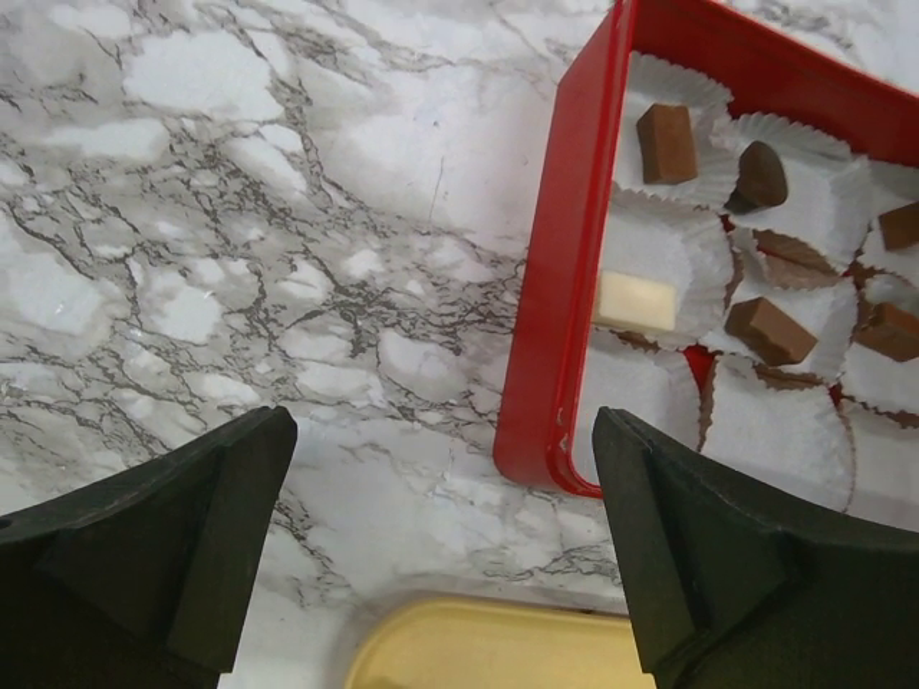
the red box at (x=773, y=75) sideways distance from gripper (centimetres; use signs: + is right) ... +14.5
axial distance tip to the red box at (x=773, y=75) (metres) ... 0.172
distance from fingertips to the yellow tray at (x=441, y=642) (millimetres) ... 111
